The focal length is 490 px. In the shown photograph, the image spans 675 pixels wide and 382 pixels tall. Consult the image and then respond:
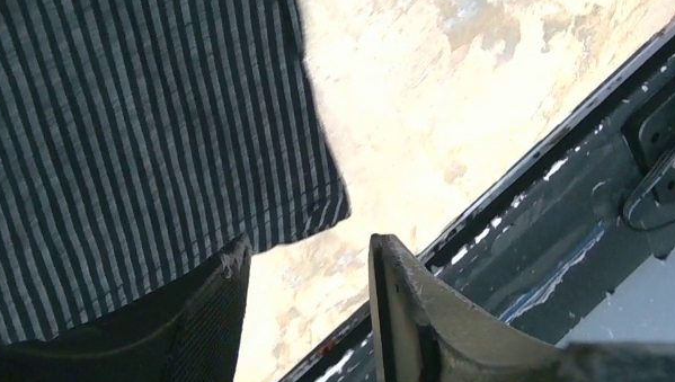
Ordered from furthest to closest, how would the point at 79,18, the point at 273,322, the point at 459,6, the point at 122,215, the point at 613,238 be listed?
the point at 613,238 → the point at 273,322 → the point at 459,6 → the point at 122,215 → the point at 79,18

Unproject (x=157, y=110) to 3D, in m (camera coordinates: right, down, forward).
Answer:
(-0.063, -0.028, 0.169)

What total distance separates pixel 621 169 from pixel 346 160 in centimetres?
17.1

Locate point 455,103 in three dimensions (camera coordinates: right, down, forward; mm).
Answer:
(54, -40, 220)

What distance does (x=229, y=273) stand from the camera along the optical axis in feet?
0.37

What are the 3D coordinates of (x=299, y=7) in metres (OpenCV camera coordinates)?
(-0.014, -0.068, 0.177)

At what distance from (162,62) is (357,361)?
176 millimetres

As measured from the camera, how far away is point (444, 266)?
25.6 cm

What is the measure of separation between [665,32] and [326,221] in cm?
21.0

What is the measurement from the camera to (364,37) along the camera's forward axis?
0.628 ft

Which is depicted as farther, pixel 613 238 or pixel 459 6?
pixel 613 238

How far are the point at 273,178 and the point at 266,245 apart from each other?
1.17 inches

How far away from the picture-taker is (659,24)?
9.74 inches

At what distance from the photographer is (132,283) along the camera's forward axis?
7.49 inches

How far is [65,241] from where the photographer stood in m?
0.17

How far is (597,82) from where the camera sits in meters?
0.25

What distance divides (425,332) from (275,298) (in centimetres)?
15.5

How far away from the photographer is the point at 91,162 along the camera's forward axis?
16.9 cm

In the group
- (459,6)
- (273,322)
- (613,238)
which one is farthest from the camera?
(613,238)

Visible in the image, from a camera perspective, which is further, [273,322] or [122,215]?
[273,322]

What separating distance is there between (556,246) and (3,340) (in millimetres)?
267

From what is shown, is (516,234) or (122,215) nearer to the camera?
(122,215)

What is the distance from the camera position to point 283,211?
0.20 m
